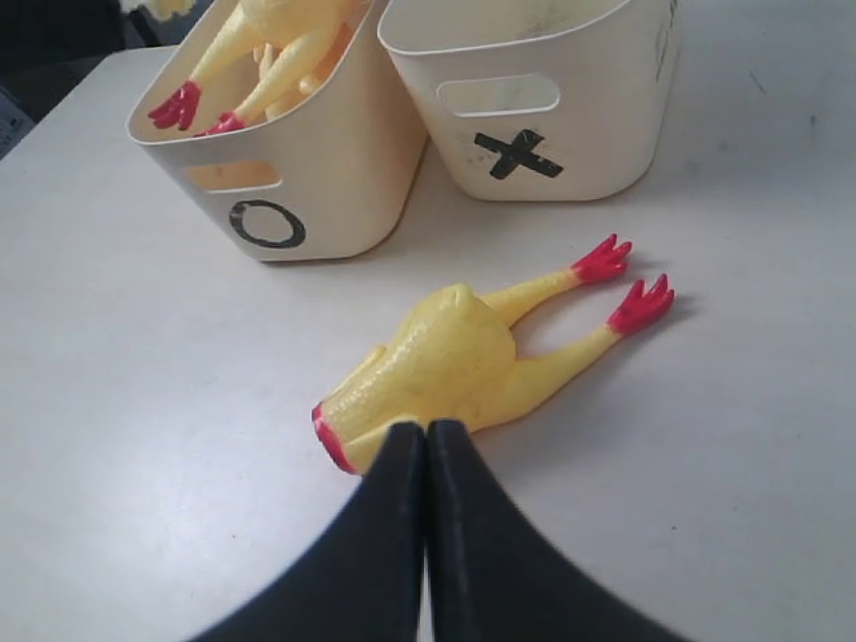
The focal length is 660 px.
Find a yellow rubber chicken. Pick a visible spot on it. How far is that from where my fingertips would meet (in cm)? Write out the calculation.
Where the fingertips would meet: at (423, 467), depth ≈ 12.0 cm
Yellow rubber chicken: at (450, 364), depth ≈ 36.6 cm
Ahead = object depth − fingertip depth = 36.6 − 12.0 = 24.6 cm
Right of the fingertips ≈ 1.4 cm
Down from the fingertips ≈ 0.8 cm
Straight-line distance = √(ahead² + right² + down²) = √(24.6² + 1.4² + 0.8²) = 24.7 cm
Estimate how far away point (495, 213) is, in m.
0.503
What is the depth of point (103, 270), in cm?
64.4
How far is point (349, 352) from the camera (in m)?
0.468
